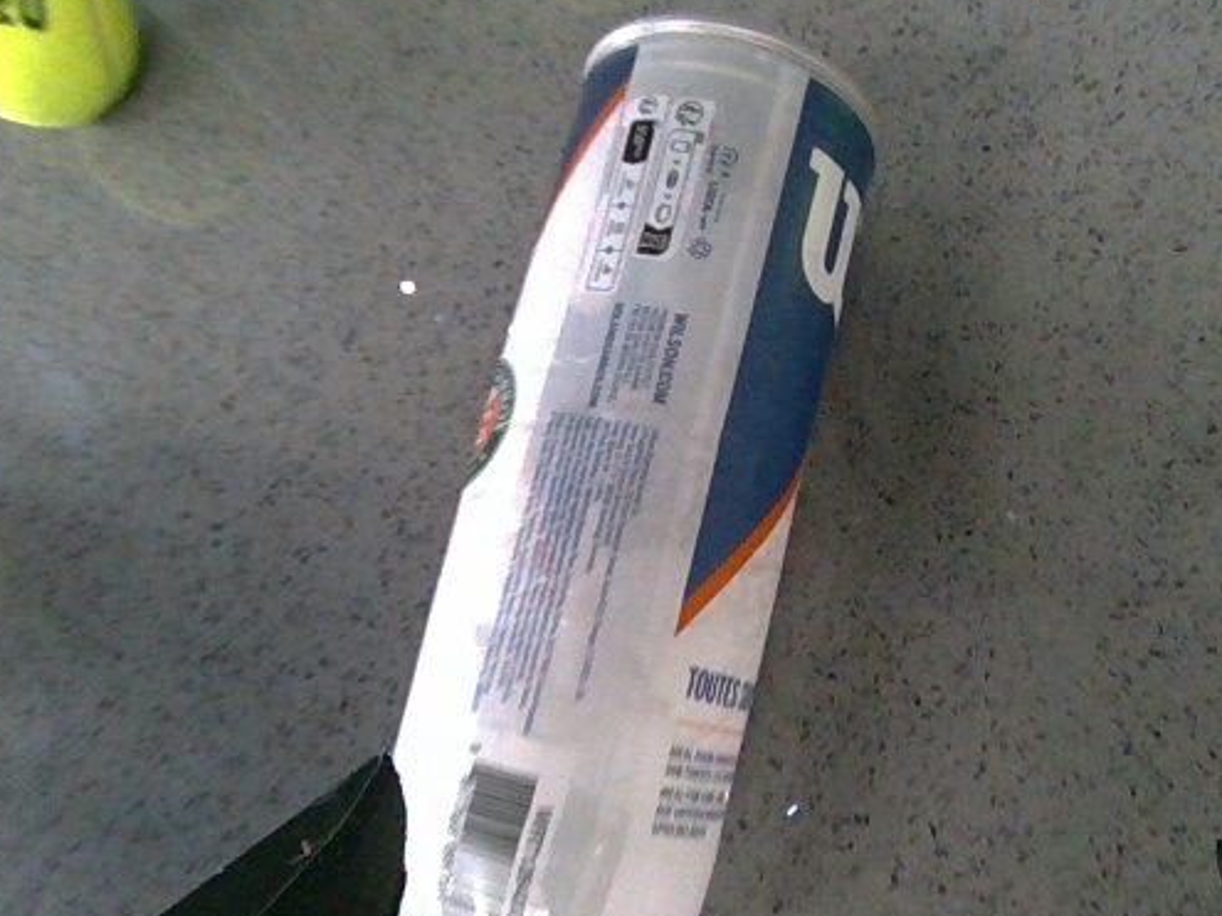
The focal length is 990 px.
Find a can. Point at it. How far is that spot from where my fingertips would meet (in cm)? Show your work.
Where the fingertips would meet: pixel (791, 790), depth ~ 10.0 cm
Can: pixel (643, 512), depth ~ 19.4 cm
Forward = object depth - fingertip depth = 19.4 - 10.0 = 9.4 cm
Right of the fingertips ~ -2.2 cm
Down from the fingertips ~ -3.4 cm
Distance = sqrt(forward**2 + right**2 + down**2) = sqrt(9.4**2 + (-2.2)**2 + (-3.4)**2) = 10.2 cm
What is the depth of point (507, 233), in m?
0.304
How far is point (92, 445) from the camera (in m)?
0.326
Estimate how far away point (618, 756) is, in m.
0.189
